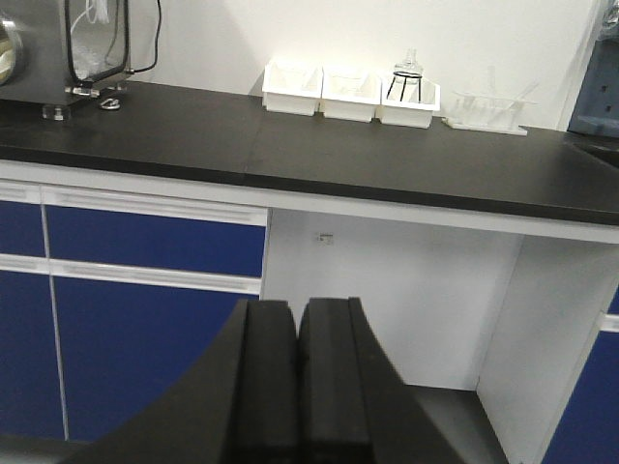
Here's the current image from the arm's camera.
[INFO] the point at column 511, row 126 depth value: 4 feet
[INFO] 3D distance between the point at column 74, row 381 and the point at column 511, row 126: 4 feet
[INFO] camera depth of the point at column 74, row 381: 3 feet
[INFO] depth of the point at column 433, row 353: 5 feet
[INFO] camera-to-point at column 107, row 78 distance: 4 feet
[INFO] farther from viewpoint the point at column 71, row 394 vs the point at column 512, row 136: the point at column 512, row 136
